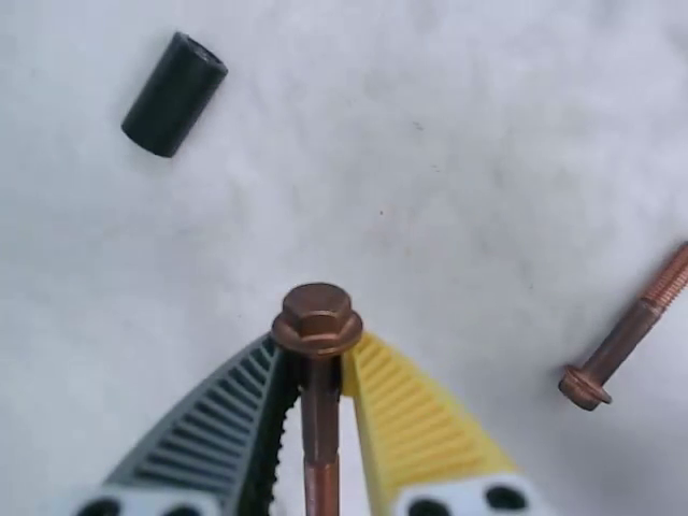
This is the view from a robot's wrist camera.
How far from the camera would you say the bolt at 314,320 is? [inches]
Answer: 4.5 in from the camera.
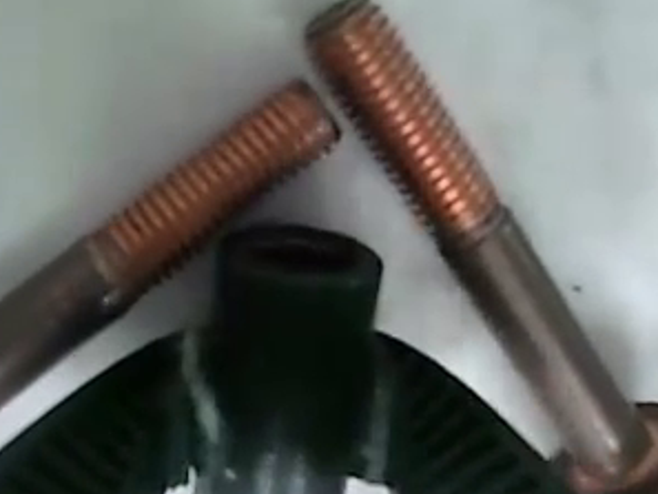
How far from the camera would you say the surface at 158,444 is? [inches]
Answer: 4.6 in from the camera.
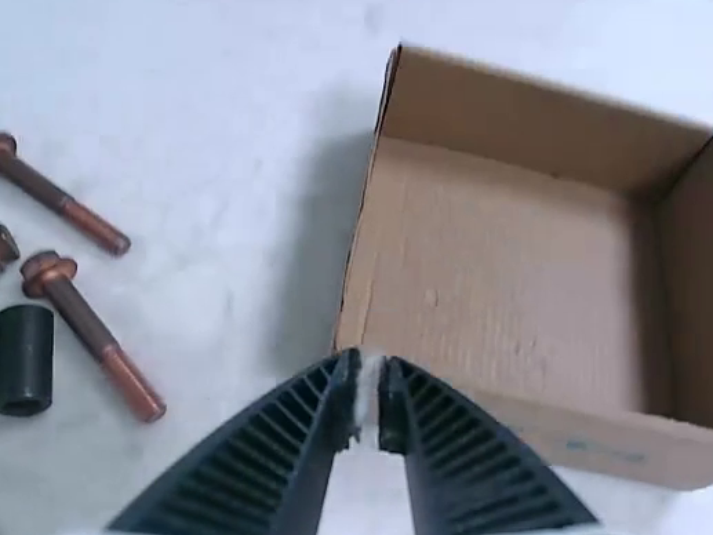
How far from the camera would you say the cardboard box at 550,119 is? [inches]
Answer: 11.4 in from the camera.
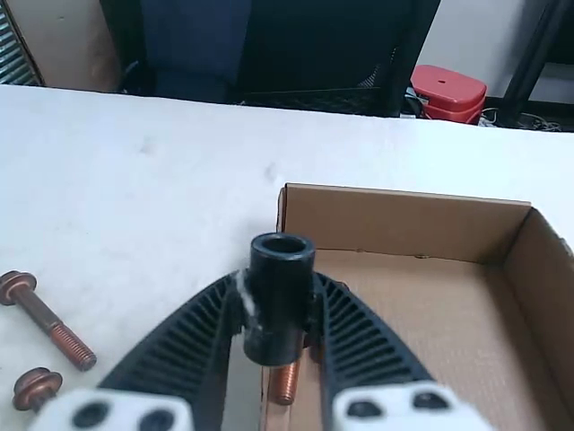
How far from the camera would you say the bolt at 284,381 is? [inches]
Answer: 8.3 in from the camera.
